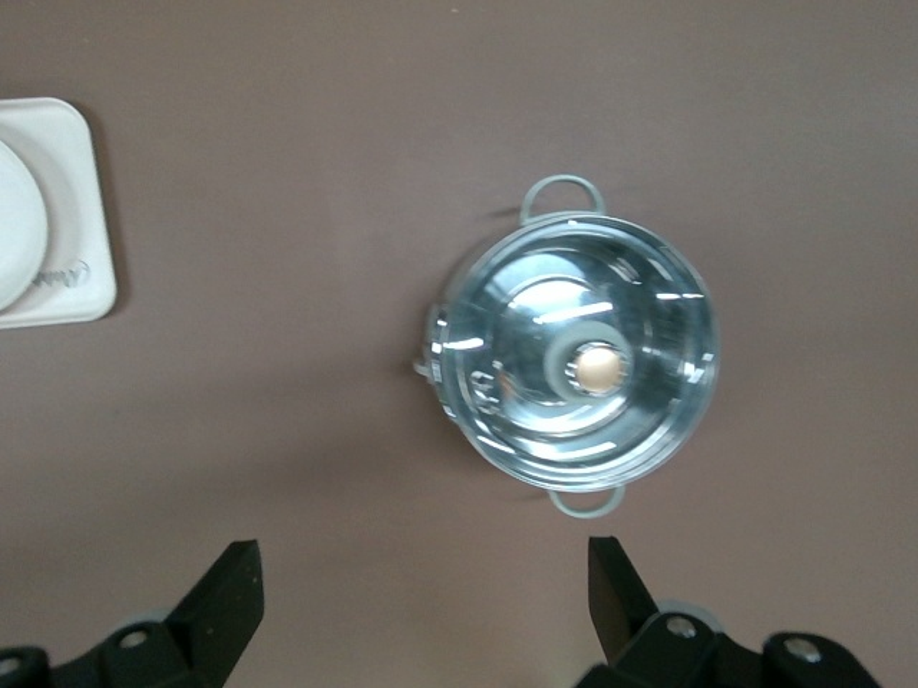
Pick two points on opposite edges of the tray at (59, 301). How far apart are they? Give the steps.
Real size ≈ 22.2 cm
Edge pixels: (58, 101), (58, 323)
Size in pixels = 323 − 101 = 222 px
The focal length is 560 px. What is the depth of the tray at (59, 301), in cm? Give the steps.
Depth = focal length × real size ÷ size in pixels = 560 × 22.2 ÷ 222 = 56.0 cm
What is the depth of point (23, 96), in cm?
54.5
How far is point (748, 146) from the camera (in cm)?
58.0
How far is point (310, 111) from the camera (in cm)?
55.7
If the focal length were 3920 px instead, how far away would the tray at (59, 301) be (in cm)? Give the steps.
Depth = focal length × real size ÷ size in pixels = 3920 × 22.2 ÷ 222 = 392.0 cm
